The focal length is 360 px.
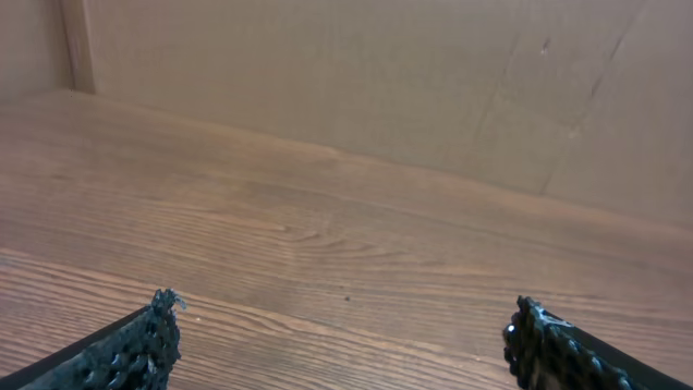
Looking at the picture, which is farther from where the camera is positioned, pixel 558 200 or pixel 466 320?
pixel 558 200

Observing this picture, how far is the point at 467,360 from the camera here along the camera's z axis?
11.62 inches

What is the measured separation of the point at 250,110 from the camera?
615 millimetres

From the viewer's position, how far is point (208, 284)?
1.029 feet

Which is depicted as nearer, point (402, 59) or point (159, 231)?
point (159, 231)

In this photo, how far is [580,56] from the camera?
52.3cm

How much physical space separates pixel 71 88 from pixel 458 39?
0.678m

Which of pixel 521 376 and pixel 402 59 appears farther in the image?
pixel 402 59

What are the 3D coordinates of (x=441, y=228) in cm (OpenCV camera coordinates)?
(12.6, 4.4, 46.7)

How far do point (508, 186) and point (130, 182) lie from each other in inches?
22.88

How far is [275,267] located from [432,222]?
0.226 metres

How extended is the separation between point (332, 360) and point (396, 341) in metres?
0.059

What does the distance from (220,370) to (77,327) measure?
111mm

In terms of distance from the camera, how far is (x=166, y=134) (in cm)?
55.1

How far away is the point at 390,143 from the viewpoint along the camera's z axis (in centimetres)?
61.5

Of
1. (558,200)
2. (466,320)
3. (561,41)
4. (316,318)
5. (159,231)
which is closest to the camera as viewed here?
(316,318)

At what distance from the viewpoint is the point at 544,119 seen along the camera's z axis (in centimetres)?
57.0

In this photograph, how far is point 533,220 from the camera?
0.535 meters

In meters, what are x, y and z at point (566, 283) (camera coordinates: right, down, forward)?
(0.259, 0.105, 0.412)

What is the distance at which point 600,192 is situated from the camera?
614 millimetres

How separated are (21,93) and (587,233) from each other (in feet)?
3.003

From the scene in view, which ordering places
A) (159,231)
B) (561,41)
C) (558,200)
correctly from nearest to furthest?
(159,231) < (561,41) < (558,200)

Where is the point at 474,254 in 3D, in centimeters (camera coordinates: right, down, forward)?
(15.6, 7.2, 42.9)
